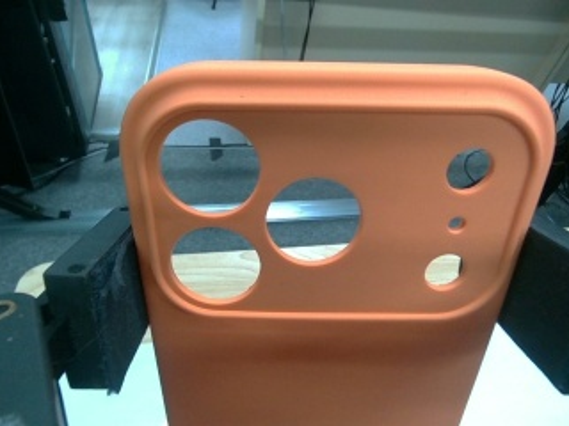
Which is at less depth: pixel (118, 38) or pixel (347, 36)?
pixel (347, 36)
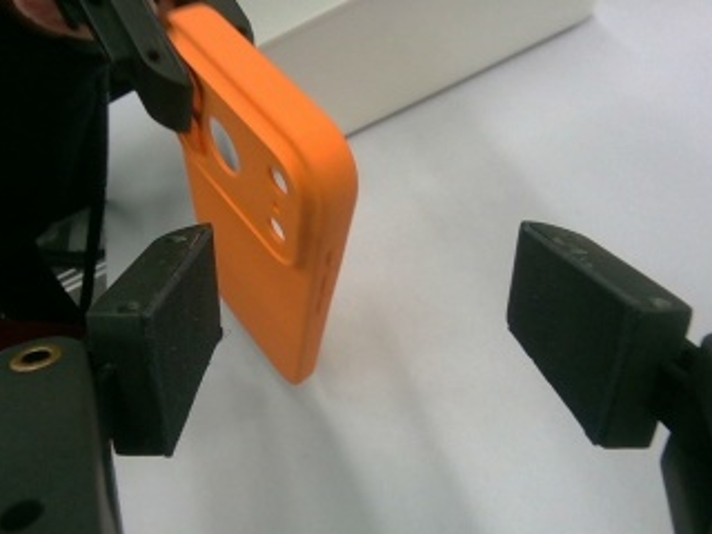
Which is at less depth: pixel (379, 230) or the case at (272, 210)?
case at (272, 210)
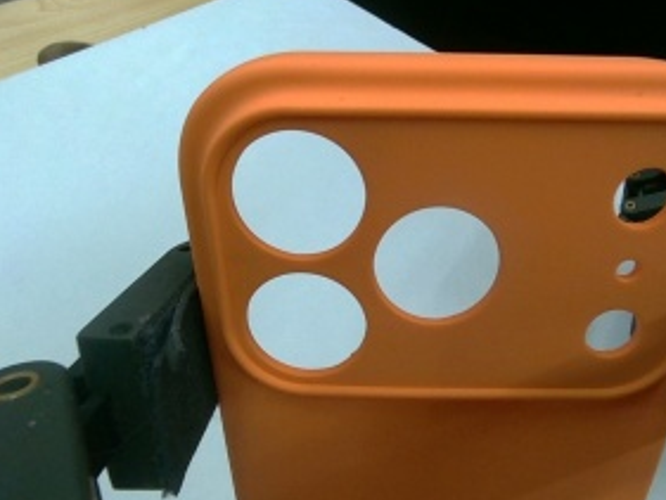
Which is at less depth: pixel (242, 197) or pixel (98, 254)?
pixel (98, 254)
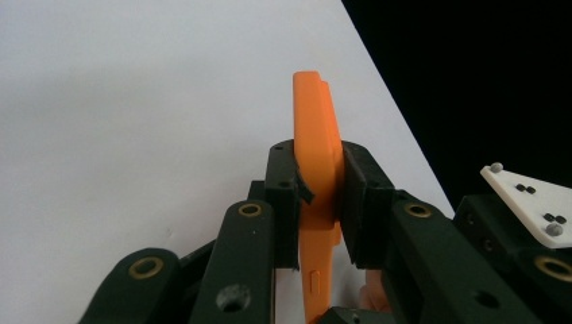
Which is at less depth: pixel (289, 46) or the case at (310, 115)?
case at (310, 115)
